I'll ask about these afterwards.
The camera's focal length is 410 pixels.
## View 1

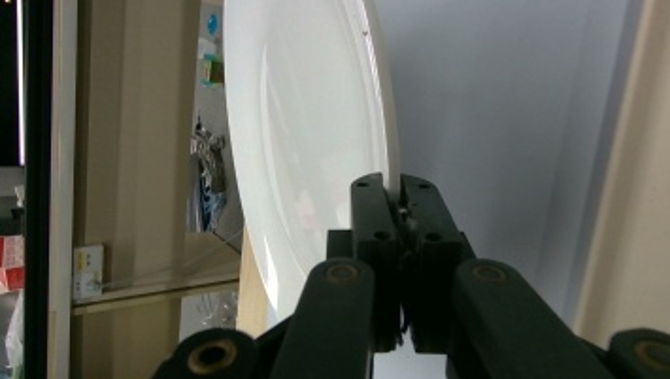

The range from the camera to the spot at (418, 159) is 21.8 centimeters.
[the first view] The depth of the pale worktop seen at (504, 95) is 17.9 centimeters.
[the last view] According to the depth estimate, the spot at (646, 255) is 13.6 centimeters from the camera.
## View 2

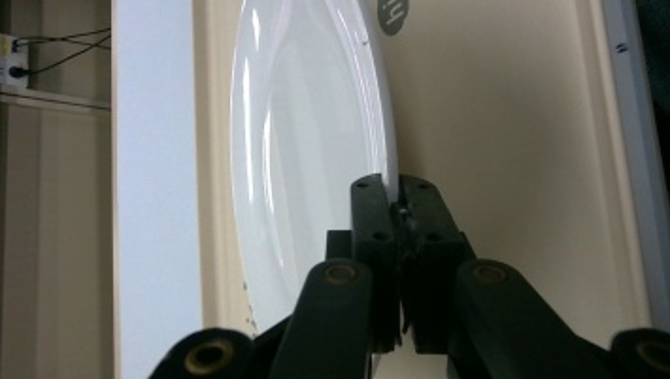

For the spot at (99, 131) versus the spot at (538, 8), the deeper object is the spot at (99, 131).
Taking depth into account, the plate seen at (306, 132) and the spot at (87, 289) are 159.0 centimeters apart.
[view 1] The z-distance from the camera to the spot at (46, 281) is 85.6 centimeters.
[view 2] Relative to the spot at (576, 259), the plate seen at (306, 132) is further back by 7.4 centimeters.
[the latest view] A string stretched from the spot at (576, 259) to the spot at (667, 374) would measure 9.4 centimeters.
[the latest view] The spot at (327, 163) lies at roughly 19.8 centimeters from the camera.
